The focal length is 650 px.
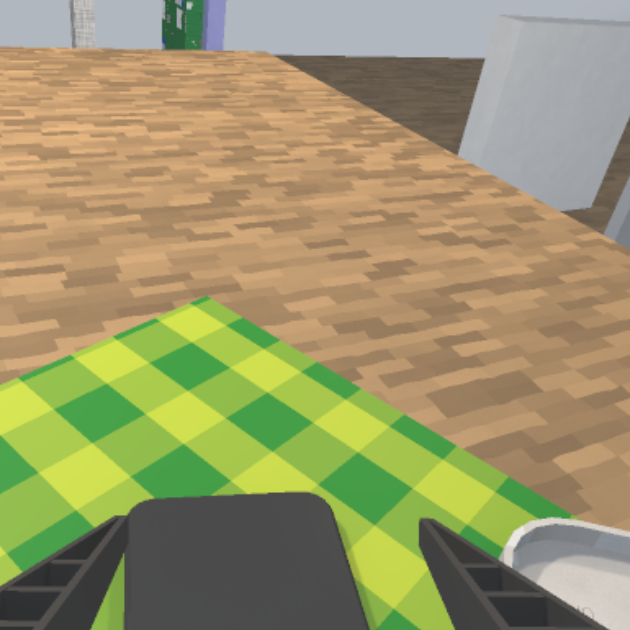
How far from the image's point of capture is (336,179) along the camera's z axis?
556mm

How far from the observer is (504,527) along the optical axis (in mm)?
254

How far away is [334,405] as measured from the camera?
301 millimetres

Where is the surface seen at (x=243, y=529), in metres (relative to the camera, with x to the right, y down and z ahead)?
(-0.025, 0.075, 0.222)

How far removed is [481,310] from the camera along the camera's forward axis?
40.0 centimetres

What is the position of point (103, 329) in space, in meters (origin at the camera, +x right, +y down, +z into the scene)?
(-0.108, 0.007, 0.324)

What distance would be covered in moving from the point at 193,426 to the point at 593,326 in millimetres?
257

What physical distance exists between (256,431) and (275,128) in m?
0.443

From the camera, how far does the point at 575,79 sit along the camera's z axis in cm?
251.6

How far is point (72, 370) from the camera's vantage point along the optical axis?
29.2cm

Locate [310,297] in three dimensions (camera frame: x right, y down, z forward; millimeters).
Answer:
(-3, -10, 383)

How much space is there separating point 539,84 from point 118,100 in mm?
2124

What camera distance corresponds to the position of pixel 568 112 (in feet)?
8.503

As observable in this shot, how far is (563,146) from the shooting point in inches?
105.60

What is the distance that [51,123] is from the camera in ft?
1.889
